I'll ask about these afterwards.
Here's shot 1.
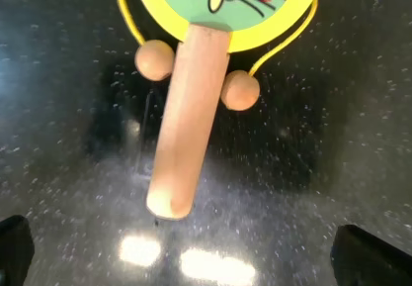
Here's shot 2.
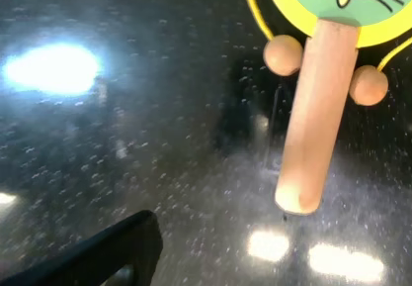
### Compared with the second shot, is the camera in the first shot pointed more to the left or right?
right

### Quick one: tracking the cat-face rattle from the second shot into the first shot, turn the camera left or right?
left

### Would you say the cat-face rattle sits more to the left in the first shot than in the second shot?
yes

